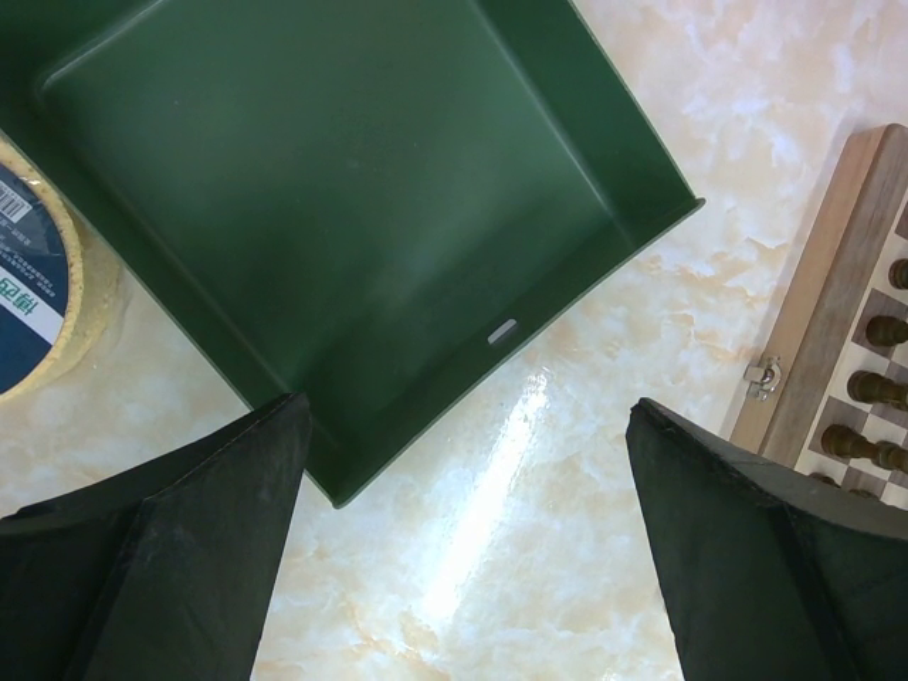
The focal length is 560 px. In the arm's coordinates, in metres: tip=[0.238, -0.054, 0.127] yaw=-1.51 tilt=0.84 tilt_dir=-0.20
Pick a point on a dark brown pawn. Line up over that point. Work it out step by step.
Dark brown pawn: pixel (887, 332)
Spot straight below the gripper: (402, 366)
Offset right in the picture ~ 0.247 m
Offset up in the picture ~ 0.012 m
Picture right, in the arm's axes = (cos(yaw), sin(yaw)) = (cos(-1.51), sin(-1.51)) = (0.061, -0.998)
Picture up, in the arm's axes = (-sin(yaw), cos(yaw)) = (0.998, 0.061)
Move = offset right * picture right + offset up * picture up = 0.247 * (0.061, -0.998) + 0.012 * (0.998, 0.061) = (0.027, -0.246) m
Goal = tip + move = (0.238, -0.054) + (0.027, -0.246) = (0.265, -0.300) m
Length of the move = sqrt(0.027**2 + (-0.246)**2) = 0.247 m
Lined up to begin with (within 0.02 m)? 0.247 >= 0.02, so no
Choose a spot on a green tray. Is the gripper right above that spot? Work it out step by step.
Green tray: pixel (355, 190)
Spot straight below the gripper: (402, 366)
Offset right in the picture ~ -0.020 m
Offset up in the picture ~ 0.079 m
Picture right, in the arm's axes = (cos(yaw), sin(yaw)) = (cos(-1.51), sin(-1.51)) = (0.061, -0.998)
Picture up, in the arm's axes = (-sin(yaw), cos(yaw)) = (0.998, 0.061)
Move = offset right * picture right + offset up * picture up = -0.020 * (0.061, -0.998) + 0.079 * (0.998, 0.061) = (0.078, 0.025) m
Goal = tip + move = (0.238, -0.054) + (0.078, 0.025) = (0.316, -0.029) m
Length of the move = sqrt(0.078**2 + 0.025**2) = 0.082 m
Lined up (within 0.02 m)? 0.082 >= 0.02, so no
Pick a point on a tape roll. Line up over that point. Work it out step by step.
Tape roll: pixel (58, 273)
Spot straight below the gripper: (402, 366)
Offset right in the picture ~ -0.125 m
Offset up in the picture ~ 0.042 m
Picture right, in the arm's axes = (cos(yaw), sin(yaw)) = (cos(-1.51), sin(-1.51)) = (0.061, -0.998)
Picture up, in the arm's axes = (-sin(yaw), cos(yaw)) = (0.998, 0.061)
Move = offset right * picture right + offset up * picture up = -0.125 * (0.061, -0.998) + 0.042 * (0.998, 0.061) = (0.034, 0.127) m
Goal = tip + move = (0.238, -0.054) + (0.034, 0.127) = (0.272, 0.073) m
Length of the move = sqrt(0.034**2 + 0.127**2) = 0.131 m
Lined up to begin with (within 0.02 m)? 0.131 >= 0.02, so no
